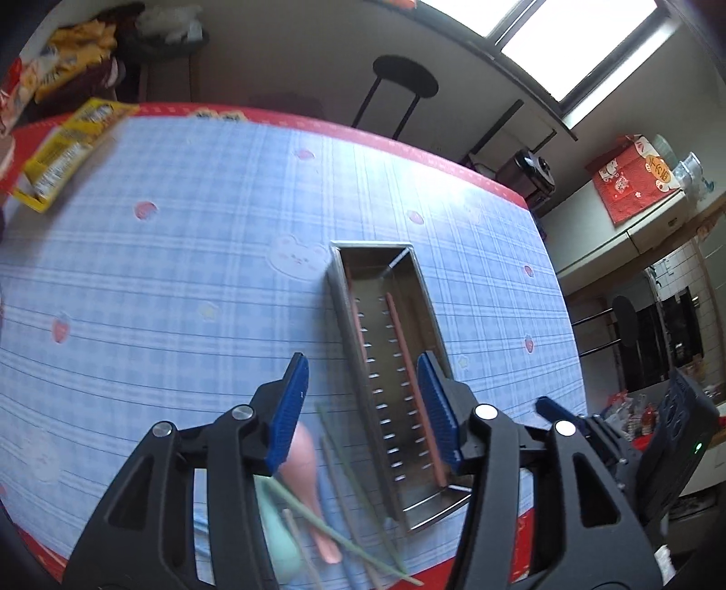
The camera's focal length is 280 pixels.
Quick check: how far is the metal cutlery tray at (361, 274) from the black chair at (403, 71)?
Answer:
86.4 cm
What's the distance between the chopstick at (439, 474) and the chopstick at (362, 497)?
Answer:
8.9 cm
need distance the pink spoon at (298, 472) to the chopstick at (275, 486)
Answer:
2.4 cm
